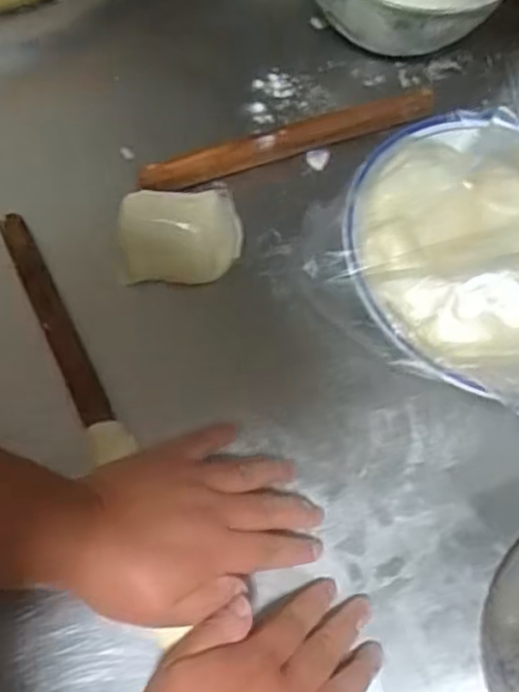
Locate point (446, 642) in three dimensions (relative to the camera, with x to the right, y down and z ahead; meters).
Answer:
(0.117, 0.185, 0.439)

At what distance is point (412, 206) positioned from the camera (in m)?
0.459

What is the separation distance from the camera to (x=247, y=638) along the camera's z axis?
15.49 inches

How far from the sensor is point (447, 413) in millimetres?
500

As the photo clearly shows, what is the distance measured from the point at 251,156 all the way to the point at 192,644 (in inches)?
14.16

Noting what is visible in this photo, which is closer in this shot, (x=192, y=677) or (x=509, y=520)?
(x=192, y=677)

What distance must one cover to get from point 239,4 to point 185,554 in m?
0.580

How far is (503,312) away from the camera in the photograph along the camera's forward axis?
0.397 meters

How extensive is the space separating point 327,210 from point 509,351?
16.0 cm

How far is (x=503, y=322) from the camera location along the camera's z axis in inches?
15.67

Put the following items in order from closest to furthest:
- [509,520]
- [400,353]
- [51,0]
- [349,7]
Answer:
[400,353]
[509,520]
[349,7]
[51,0]

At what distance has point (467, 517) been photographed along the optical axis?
0.470 m

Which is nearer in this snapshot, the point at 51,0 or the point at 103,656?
the point at 103,656

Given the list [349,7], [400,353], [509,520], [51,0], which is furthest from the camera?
[51,0]

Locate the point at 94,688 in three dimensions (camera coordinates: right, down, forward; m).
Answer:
(-0.096, 0.199, 0.419)

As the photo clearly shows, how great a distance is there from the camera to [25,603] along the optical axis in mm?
432

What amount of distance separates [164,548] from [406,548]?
0.166 m

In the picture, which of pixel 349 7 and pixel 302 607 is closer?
pixel 302 607

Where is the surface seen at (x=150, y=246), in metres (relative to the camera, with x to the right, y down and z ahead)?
(-0.079, -0.073, 0.503)

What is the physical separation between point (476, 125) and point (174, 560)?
36.7cm

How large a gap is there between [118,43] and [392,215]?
0.390 meters

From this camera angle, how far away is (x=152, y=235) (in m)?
0.500

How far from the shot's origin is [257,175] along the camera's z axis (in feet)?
1.862
